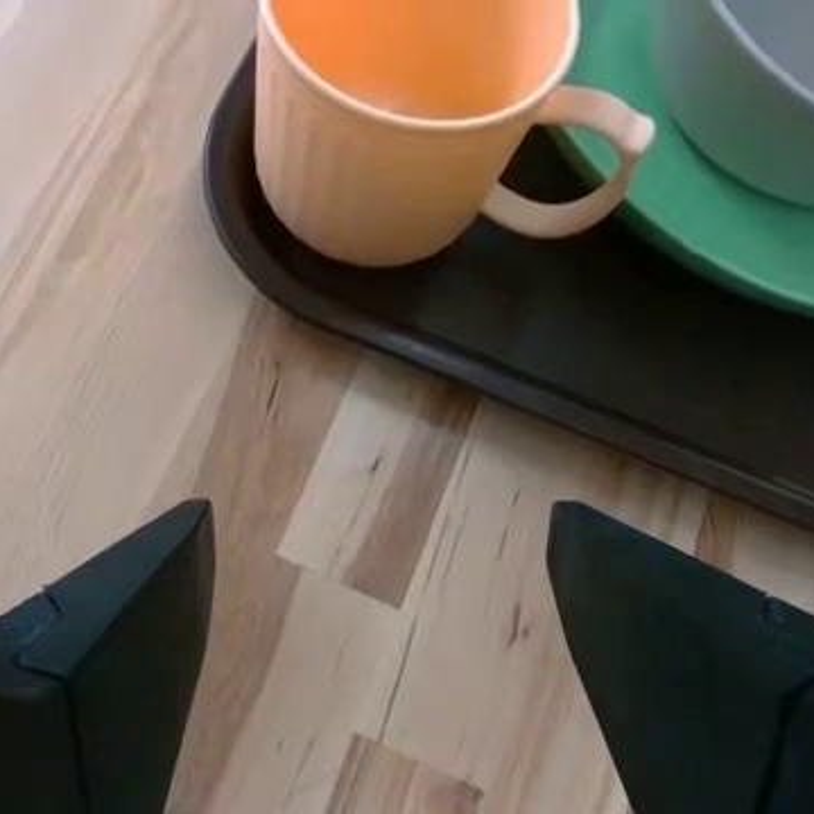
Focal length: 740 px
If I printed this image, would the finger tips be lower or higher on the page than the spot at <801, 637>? higher
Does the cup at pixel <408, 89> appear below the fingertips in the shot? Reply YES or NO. NO
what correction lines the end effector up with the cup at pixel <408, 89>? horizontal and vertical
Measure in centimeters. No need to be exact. right 2 centimetres, up 8 centimetres
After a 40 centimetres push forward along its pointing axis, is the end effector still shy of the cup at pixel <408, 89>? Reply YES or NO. NO
